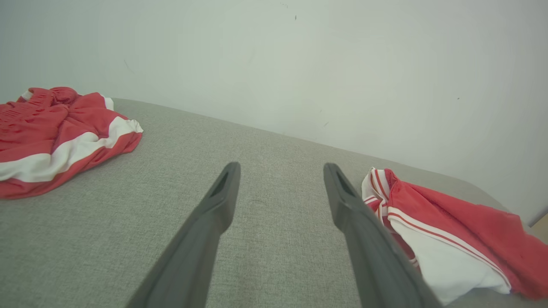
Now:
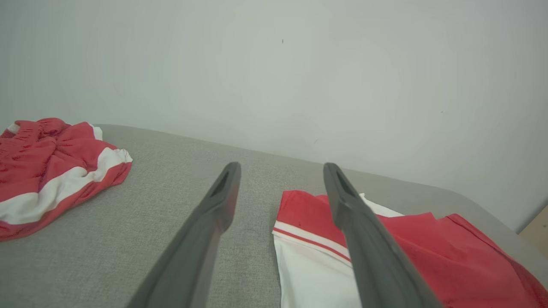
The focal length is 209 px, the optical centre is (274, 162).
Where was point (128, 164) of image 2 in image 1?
[139, 134]
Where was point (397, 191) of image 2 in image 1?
[409, 175]
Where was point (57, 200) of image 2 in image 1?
[69, 162]
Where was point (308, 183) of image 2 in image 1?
[316, 162]
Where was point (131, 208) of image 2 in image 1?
[141, 175]
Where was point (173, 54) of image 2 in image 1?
[184, 29]
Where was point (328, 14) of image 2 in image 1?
out of view
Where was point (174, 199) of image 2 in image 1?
[183, 169]
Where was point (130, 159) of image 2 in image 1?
[140, 129]
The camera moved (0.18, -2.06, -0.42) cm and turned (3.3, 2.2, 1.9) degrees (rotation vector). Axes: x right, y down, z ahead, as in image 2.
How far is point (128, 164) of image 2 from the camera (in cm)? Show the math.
In image 1: (139, 134)
Lens distortion: small
With the camera's turn undone = (139, 134) rotated by (-3.3, -2.2, -1.9) degrees = (127, 150)
Disparity in y = 150 - 164 = -14 px
Pixels from centre = 150 - 162 = -12 px
Depth = (focal length * move down - pixels from centre * move ahead) / disparity = (209 * (-2.06) - (-12) * (-0.42)) / (-14) = (-430.54 - 5.04) / (-14) = -435.58 / (-14) = 31.1 cm
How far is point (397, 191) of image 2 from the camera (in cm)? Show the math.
In image 1: (409, 175)
Lens distortion: small
With the camera's turn undone = (409, 175) rotated by (-3.3, -2.2, -1.9) degrees = (399, 182)
Disparity in y = 182 - 191 = -9 px, too small to triangulate
Depth ≈ 47.6 cm
